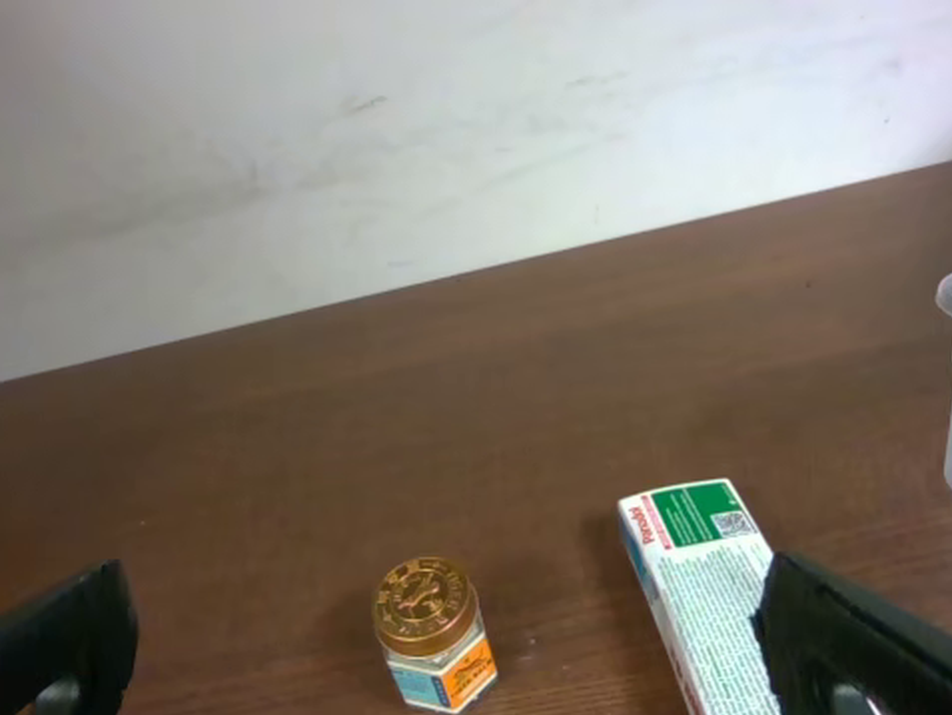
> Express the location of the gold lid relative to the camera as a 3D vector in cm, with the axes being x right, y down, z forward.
(-1.0, 8.8, 24.1)
